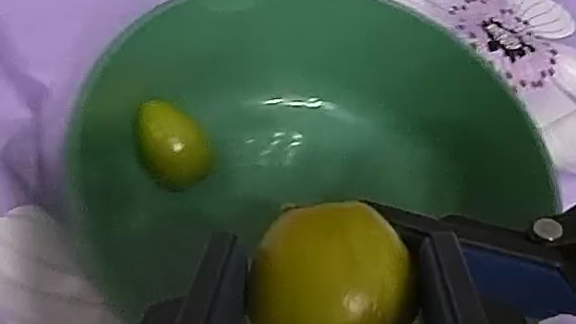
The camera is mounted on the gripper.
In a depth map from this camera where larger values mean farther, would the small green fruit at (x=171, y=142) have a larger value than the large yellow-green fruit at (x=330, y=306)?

Yes

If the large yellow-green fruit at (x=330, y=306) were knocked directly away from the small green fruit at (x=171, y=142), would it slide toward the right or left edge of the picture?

Right

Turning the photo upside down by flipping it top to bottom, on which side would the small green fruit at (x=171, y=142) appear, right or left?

Left

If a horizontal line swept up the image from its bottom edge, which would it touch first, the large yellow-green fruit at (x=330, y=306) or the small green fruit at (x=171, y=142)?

The large yellow-green fruit

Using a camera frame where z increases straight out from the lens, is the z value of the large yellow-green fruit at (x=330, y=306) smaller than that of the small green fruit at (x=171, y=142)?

Yes

